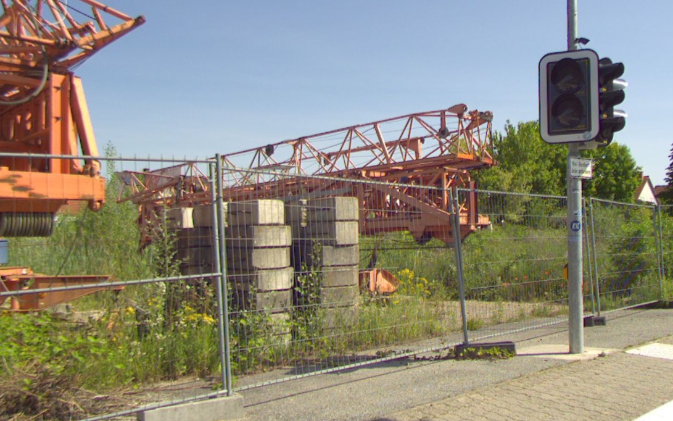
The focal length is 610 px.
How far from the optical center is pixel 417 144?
13.7 meters

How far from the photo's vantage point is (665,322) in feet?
30.2

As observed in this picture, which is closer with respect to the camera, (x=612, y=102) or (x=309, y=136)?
(x=612, y=102)

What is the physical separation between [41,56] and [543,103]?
17.5 feet

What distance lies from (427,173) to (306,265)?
4.53 metres

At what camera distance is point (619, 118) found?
7.18 metres

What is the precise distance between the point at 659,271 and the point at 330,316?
7.57 meters

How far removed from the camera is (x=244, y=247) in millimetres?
8105

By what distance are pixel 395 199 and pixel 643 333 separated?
20.5 feet

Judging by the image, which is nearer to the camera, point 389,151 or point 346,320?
point 346,320

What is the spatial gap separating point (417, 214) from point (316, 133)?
391cm

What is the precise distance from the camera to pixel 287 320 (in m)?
8.24

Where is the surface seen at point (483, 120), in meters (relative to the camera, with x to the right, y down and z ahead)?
(2.97, -1.74, 12.47)

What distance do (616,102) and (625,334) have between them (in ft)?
10.3

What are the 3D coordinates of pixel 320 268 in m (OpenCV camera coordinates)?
(-0.22, 0.78, 8.57)

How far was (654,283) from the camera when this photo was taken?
12.4m

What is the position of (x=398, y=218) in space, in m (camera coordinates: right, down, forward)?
(1.24, 0.15, 12.26)

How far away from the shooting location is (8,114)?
6.32 m

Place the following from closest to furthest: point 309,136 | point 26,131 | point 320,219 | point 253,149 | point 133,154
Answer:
point 133,154 < point 26,131 < point 320,219 < point 309,136 < point 253,149

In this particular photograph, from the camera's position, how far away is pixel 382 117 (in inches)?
519

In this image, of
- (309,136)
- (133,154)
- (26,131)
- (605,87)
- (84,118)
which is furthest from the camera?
(309,136)

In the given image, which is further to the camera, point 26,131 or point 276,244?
point 276,244

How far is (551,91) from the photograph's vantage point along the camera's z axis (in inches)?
280
